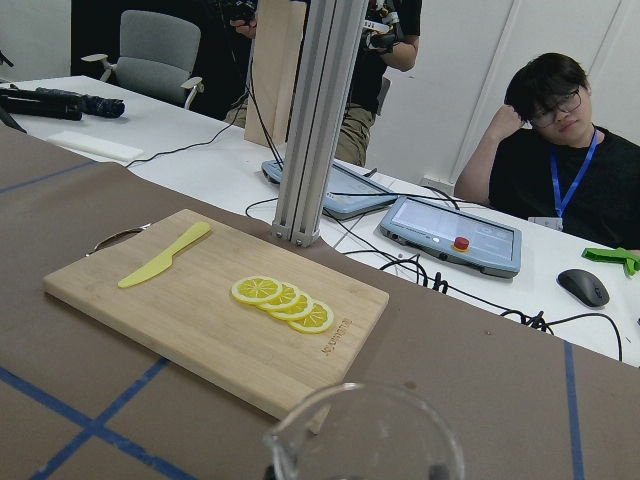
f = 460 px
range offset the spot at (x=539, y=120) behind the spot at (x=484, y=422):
0.819 metres
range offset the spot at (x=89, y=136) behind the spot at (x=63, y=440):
0.801 metres
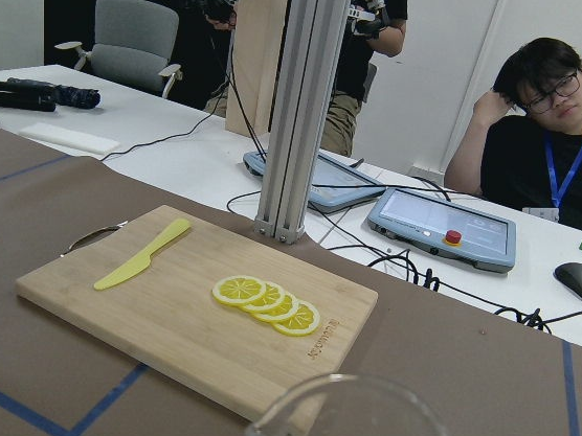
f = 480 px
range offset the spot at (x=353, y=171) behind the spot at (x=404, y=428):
0.739 metres
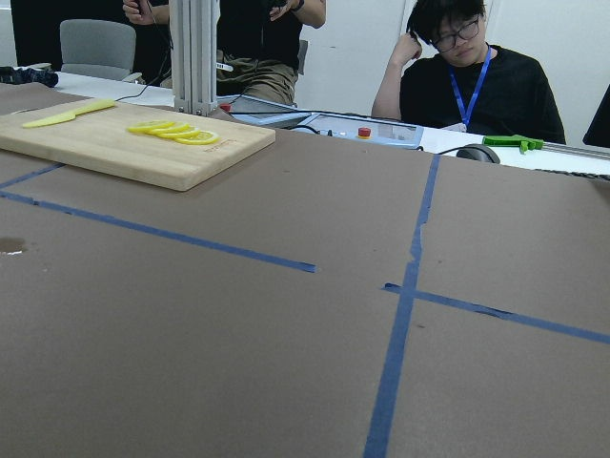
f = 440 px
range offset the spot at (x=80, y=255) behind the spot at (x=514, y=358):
0.061 metres
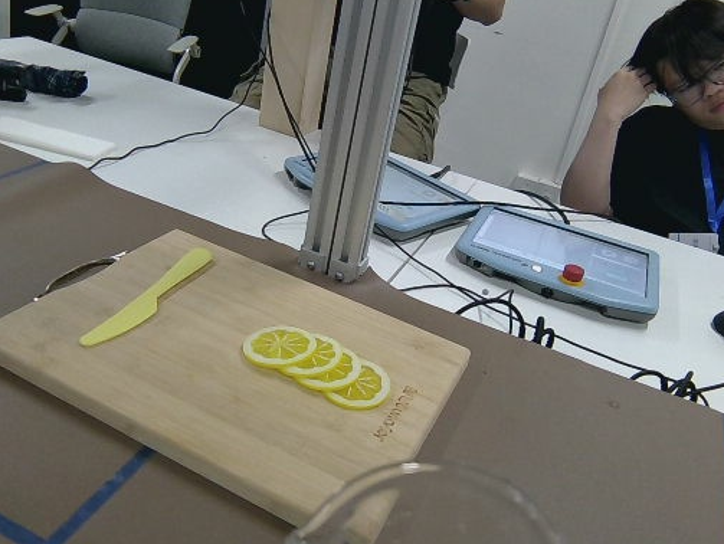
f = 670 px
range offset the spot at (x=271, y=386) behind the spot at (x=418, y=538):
0.082 metres
